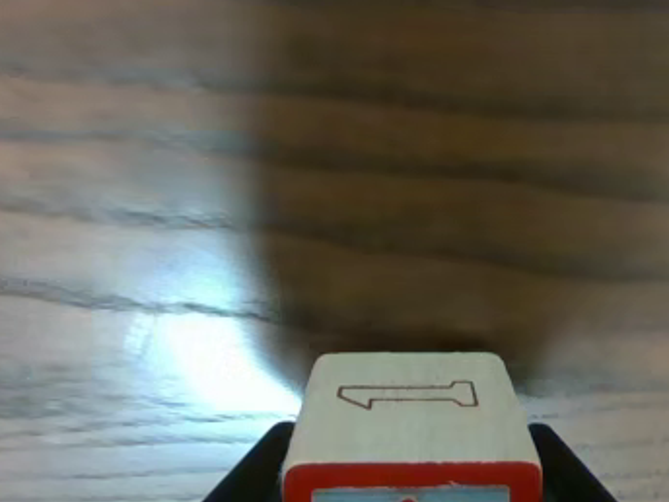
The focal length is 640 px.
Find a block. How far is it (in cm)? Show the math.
Position in the image: (413, 464)
Endpoints: (284, 467), (539, 467)
Size in pixels = 539 − 284 = 255 px
True size ≈ 2.9 cm
Depth = focal length × true size ÷ size in pixels = 640 × 2.9 ÷ 255 = 7.3 cm
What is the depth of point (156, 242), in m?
0.096
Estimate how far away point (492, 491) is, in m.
0.074
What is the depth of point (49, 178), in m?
0.092
